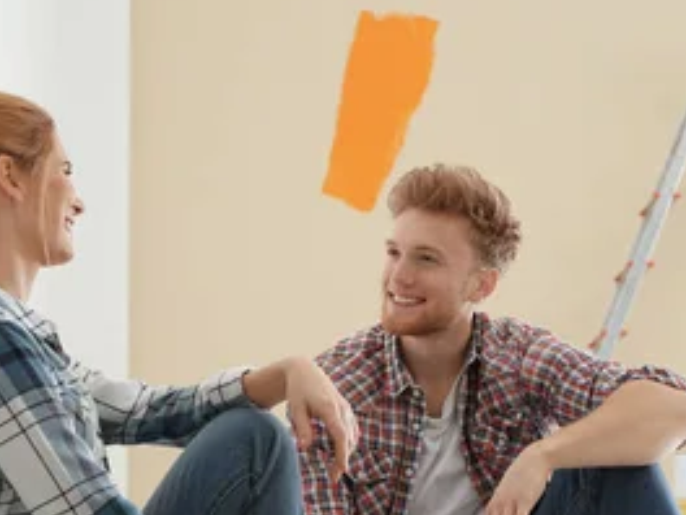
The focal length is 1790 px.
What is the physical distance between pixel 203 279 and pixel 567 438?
305 centimetres

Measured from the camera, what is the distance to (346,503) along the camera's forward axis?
7.27ft

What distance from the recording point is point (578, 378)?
2273 millimetres

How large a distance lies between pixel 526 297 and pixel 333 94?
79 centimetres

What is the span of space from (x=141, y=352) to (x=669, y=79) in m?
1.69

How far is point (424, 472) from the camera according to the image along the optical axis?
90.8 inches

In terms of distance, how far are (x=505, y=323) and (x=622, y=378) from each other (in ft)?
0.71

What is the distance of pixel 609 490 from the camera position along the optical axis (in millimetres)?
2110

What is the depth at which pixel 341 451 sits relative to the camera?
6.36 ft

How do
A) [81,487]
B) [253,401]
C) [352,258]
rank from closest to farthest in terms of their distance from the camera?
[81,487], [253,401], [352,258]

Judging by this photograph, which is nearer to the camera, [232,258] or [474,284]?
[474,284]

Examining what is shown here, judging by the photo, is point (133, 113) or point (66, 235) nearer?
point (66, 235)

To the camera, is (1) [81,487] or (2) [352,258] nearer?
(1) [81,487]

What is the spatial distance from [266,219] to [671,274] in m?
1.16

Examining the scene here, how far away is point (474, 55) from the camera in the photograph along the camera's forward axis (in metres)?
5.15

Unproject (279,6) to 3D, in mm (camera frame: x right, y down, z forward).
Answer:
(-180, -716, 5204)

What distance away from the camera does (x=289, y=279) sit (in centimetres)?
507

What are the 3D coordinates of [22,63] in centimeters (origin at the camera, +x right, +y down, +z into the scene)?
(-71, -43, 406)

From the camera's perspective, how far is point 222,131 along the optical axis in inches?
203

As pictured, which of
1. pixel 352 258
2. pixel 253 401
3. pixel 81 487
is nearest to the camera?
pixel 81 487

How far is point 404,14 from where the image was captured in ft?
17.0

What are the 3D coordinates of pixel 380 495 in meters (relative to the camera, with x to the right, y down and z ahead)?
(0.05, 0.30, 2.26)

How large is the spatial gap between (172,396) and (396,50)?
3.20 metres
